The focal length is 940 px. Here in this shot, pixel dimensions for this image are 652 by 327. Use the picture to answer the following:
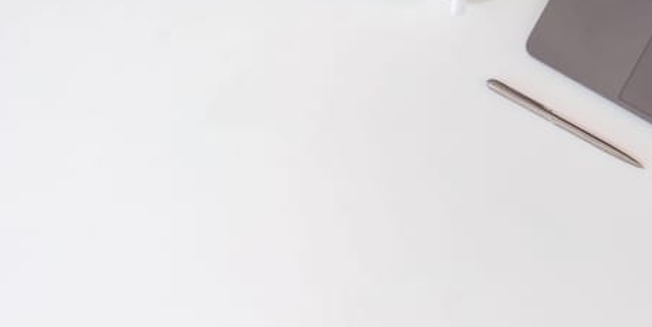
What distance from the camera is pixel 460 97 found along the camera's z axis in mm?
868

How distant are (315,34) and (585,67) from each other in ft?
0.82

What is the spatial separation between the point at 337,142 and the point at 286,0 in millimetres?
142

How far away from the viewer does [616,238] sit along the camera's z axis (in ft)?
2.77

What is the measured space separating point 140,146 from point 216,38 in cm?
13

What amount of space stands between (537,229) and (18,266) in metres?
0.50

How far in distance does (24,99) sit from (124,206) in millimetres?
143

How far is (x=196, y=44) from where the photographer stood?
2.97 feet

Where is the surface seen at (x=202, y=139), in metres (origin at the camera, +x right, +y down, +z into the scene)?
(-0.12, -0.02, 0.90)

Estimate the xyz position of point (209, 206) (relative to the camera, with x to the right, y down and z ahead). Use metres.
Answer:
(-0.11, 0.04, 0.90)

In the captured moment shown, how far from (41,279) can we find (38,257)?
2cm

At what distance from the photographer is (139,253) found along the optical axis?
0.91 m

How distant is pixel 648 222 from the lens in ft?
2.76

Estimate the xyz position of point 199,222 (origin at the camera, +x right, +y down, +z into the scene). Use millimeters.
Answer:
(-120, 56, 903)

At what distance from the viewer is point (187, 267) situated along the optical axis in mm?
905

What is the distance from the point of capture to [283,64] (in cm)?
89

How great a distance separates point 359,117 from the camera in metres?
0.88

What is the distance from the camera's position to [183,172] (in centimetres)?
91
